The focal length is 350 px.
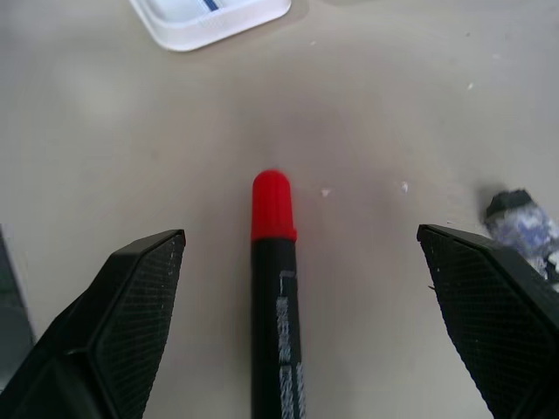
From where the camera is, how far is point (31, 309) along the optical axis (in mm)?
146

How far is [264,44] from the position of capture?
0.672 ft

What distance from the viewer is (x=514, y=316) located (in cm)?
6.3

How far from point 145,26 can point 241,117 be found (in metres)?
0.098

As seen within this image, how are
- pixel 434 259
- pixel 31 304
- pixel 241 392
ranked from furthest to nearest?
pixel 31 304 → pixel 241 392 → pixel 434 259

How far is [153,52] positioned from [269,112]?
85 millimetres

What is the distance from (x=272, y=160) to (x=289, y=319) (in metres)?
0.080

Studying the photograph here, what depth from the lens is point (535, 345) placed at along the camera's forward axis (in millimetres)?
58

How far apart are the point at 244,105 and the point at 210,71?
0.034 m

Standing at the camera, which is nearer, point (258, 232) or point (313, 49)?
point (258, 232)

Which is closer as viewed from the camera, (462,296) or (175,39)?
(462,296)

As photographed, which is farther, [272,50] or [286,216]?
[272,50]

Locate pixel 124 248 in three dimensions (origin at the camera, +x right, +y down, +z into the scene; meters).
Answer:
(-0.034, 0.009, 0.079)

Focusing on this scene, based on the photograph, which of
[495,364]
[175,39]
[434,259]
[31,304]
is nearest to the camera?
[495,364]

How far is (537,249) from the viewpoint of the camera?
0.468ft

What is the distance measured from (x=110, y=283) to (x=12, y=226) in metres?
0.134

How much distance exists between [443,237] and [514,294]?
27 mm

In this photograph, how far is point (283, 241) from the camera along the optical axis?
0.137 metres

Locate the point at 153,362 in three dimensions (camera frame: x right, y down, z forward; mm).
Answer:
(-27, 34, 75)

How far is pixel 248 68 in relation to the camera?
19.8cm

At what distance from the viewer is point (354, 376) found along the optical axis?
0.115m

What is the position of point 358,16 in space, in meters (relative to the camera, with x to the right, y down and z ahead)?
(0.052, -0.119, 0.213)

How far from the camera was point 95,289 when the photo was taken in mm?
65
